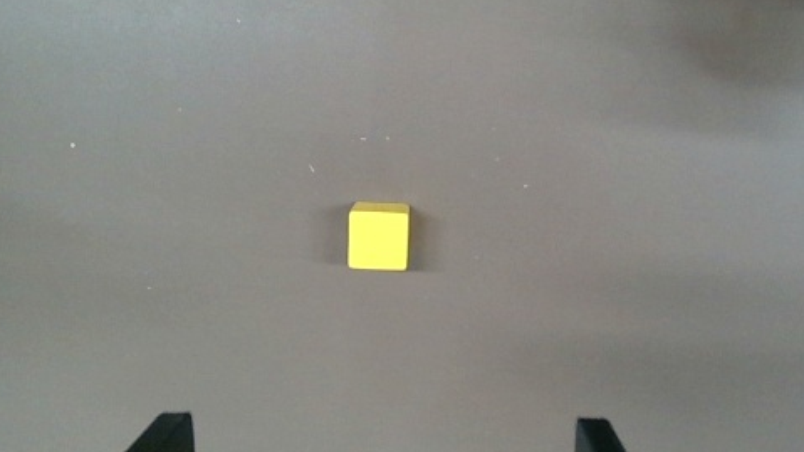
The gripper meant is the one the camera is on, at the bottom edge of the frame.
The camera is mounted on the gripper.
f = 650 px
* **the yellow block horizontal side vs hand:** left
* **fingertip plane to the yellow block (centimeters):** 38.3
